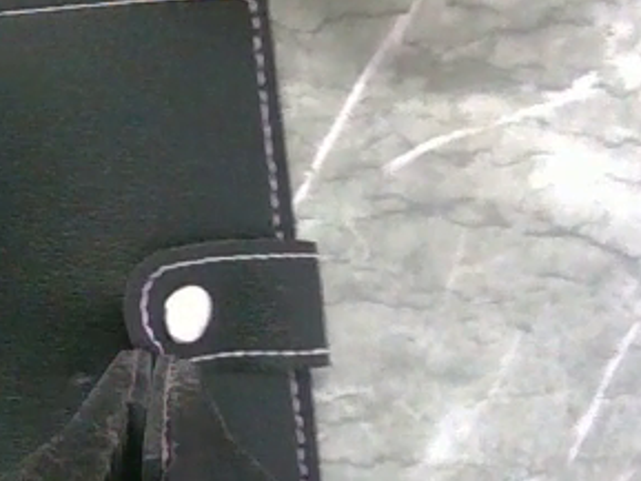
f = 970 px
<question>Depth-wise, which is further back, pixel (622, 406) or pixel (196, 333)?</question>
<answer>pixel (622, 406)</answer>
<question>Judge whether pixel (446, 260) lies more than 28 centimeters away from the camera. True or false?</question>
<answer>False</answer>
<question>In this image, is pixel (395, 154) over 32 centimeters away from the camera? True or false?</question>
<answer>False</answer>
<question>Compute the norm of the vector from pixel (229, 9) to pixel (196, 333). Report lengths in cm.</question>
<answer>5.2</answer>
<question>How far off is pixel (395, 154) from pixel (446, 260) in cm?</question>
<answer>2.3</answer>
<question>Distance from camera to pixel (123, 43): does it exceed 9.5 centimeters? True or false?</question>
<answer>True</answer>
<question>Say the depth of pixel (140, 187). Report lengths in cm.</question>
<answer>15.0</answer>
<question>Is pixel (229, 9) less than 10 centimeters away from where the picture was taken? True or false?</question>
<answer>False</answer>
